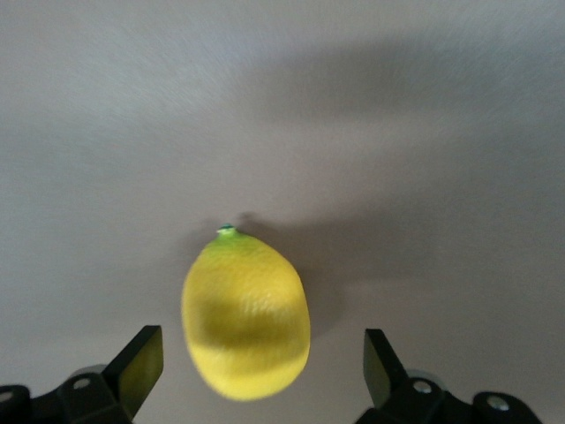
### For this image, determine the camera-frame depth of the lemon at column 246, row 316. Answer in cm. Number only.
14.7

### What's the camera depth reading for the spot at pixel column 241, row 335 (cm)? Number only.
14.7

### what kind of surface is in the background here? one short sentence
It's a plain, smooth grey surface with some soft shadows on it.

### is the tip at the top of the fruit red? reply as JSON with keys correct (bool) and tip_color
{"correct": false, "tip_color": "green"}

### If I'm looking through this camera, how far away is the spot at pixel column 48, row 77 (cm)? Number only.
15.6

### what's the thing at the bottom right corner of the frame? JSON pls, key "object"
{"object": "black gripper finger"}

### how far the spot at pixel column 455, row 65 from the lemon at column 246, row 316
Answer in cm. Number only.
14.2

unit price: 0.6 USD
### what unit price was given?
0.6 USD

